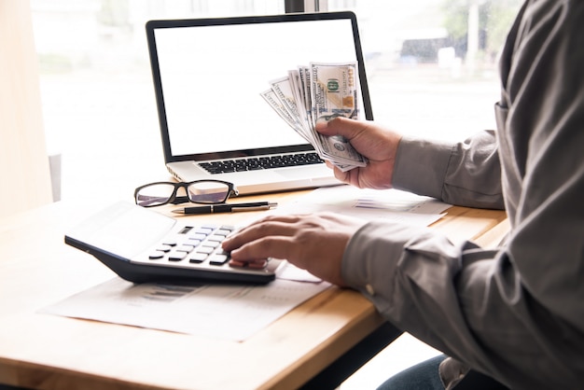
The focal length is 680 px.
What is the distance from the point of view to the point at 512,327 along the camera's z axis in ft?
2.26

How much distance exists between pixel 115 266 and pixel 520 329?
1.56 ft

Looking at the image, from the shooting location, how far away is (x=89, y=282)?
866 millimetres

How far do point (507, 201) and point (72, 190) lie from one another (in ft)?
8.74

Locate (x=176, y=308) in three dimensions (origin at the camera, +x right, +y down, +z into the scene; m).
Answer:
(-0.13, 0.13, 0.76)

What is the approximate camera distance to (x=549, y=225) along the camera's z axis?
2.11ft

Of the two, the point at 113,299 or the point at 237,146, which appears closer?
the point at 113,299

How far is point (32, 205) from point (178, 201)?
1.09 meters

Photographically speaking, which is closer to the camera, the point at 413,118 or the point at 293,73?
the point at 293,73

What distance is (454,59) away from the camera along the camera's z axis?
2230 millimetres

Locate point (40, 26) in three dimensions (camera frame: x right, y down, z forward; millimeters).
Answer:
(-1132, -758, 3064)

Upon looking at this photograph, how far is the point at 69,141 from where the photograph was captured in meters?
3.34

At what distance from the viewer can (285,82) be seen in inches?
50.1

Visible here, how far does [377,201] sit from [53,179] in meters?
1.49

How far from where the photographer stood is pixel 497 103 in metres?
0.80

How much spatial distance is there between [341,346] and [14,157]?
65.6 inches

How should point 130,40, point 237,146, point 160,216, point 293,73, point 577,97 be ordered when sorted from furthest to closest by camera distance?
point 130,40 → point 237,146 → point 293,73 → point 160,216 → point 577,97

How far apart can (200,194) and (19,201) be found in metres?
1.10

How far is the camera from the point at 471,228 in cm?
105

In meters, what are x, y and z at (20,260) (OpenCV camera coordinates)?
(-0.38, 0.09, 0.96)

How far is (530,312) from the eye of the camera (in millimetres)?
671

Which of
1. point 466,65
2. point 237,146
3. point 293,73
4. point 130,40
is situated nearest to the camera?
point 293,73
